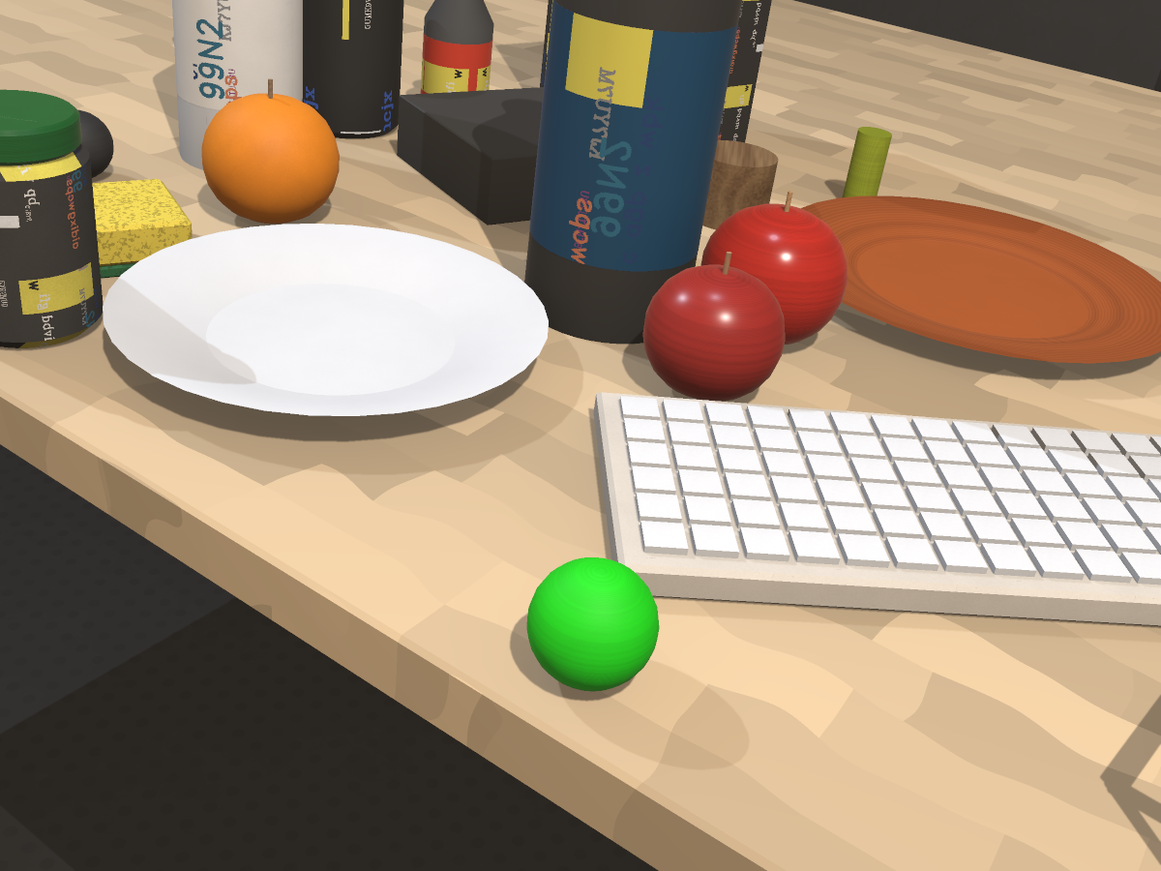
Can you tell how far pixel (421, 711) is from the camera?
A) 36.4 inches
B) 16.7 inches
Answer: B)
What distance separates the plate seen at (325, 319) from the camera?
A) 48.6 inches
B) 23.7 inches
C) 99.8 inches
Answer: B)
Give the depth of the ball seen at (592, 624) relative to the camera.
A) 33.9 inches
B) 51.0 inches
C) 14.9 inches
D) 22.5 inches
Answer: C)
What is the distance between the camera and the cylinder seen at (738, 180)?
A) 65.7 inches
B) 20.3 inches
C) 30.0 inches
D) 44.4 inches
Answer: C)
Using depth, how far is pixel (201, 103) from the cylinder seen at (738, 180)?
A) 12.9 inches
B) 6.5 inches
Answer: A)
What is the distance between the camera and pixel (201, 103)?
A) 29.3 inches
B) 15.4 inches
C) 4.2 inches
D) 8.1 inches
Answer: A)
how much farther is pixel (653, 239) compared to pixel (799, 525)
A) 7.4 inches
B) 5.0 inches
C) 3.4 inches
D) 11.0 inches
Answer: B)
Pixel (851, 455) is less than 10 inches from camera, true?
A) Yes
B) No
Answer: B)
